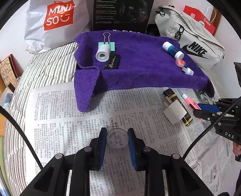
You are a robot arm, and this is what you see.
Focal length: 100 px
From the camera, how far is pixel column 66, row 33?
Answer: Pixel column 66, row 33 sits about 0.208 meters away.
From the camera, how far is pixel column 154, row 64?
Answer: Pixel column 154, row 64 sits about 0.219 meters away.
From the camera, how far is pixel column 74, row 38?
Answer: Pixel column 74, row 38 sits about 0.228 meters away.
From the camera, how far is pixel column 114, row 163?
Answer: Pixel column 114, row 163 sits about 0.099 meters away.
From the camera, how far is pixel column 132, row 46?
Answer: Pixel column 132, row 46 sits about 0.260 meters away.
